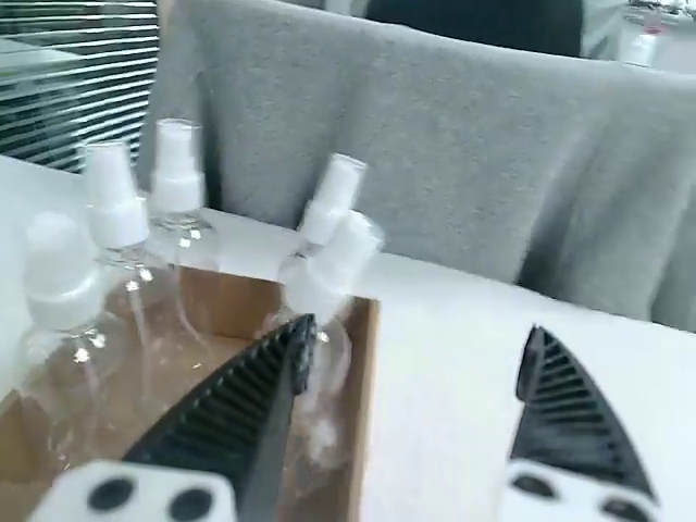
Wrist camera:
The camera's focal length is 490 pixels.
<question>So how far away from us is the surface at x=378, y=101 in this picture in cm? Leave out the unit.</question>
<answer>44.5</answer>
<question>What's the range from the camera to the grey upholstered seat at x=457, y=163 in cm? Leave out the unit.</question>
<answer>45.0</answer>
<question>How far into the scene is the surface at x=370, y=502, counting from the camera in cm? Leave out the unit.</question>
<answer>28.6</answer>
<question>How far is the surface at x=460, y=160 from me, looking through this camera in cm? Leave out the unit.</question>
<answer>44.7</answer>
<question>How far is the surface at x=224, y=308 from where the picture was taken in cm? Leave out the unit.</question>
<answer>36.5</answer>
<question>Tell me if the surface at x=343, y=81 is nearer to the camera than 69 cm. (Y/N)</question>
<answer>Y</answer>
<question>What is the depth value of the surface at x=447, y=83 in cm? Leave out the unit.</question>
<answer>43.2</answer>
